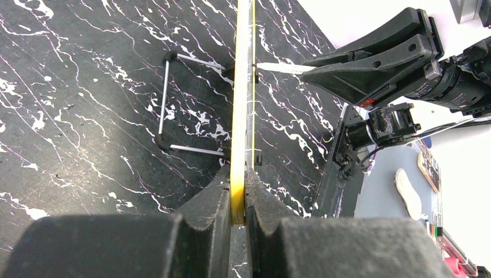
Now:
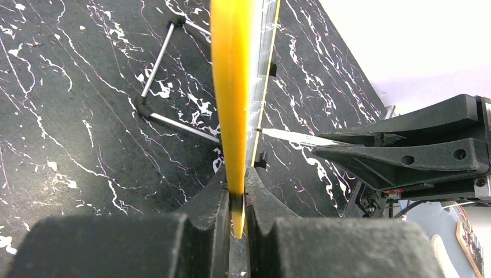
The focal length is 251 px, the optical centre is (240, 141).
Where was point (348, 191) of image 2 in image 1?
[326, 152]
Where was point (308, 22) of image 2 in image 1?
[272, 5]
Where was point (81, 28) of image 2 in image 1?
[95, 80]
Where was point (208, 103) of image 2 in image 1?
[204, 113]
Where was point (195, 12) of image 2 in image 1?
[176, 32]
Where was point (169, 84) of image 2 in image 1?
[172, 107]
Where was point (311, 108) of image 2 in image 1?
[287, 89]
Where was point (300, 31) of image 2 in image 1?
[267, 17]
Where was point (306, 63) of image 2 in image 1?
[276, 49]
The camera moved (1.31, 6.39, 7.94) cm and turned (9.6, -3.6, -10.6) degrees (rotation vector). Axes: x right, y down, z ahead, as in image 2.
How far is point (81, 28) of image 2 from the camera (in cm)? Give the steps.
Same point in image 1: (95, 80)
Lens distortion: small
Without the rotation = (95, 80) rotated by (-9.6, 3.6, 10.6) degrees = (129, 102)
Parallax in y = 102 − 28 = 74 px
Pixels from centre = 102 − 141 = -39 px
Depth = (focal length × move down − pixels from centre × move ahead) / parallax = (251 × 6.39 − (-39) × 7.94) / 74 = (1603.89 − (-309.66)) / 74 = 1913.55 / 74 = 25.9 cm
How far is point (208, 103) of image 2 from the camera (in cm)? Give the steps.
Same point in image 1: (204, 113)
Lens distortion: small
Without the rotation = (204, 113) rotated by (-9.6, 3.6, 10.6) degrees = (222, 150)
Parallax in y = 150 − 103 = 47 px
Pixels from centre = 150 − 141 = 9 px
Depth = (focal length × move down − pixels from centre × move ahead) / parallax = (251 × 6.39 − 9 × 7.94) / 47 = (1603.89 − 71.46) / 47 = 1532.43 / 47 = 32.6 cm
